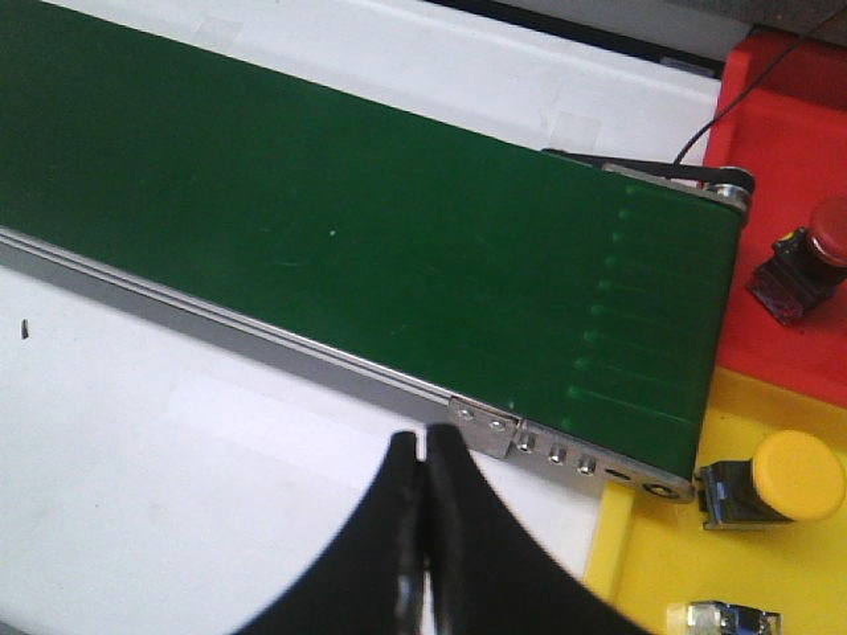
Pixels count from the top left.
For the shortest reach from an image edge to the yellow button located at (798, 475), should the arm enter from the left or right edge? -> Right
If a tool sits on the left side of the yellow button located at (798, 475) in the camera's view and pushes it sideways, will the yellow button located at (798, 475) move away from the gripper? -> Yes
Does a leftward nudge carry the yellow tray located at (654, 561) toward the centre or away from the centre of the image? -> Toward the centre
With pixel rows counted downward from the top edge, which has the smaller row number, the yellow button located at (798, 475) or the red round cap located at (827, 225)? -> The red round cap
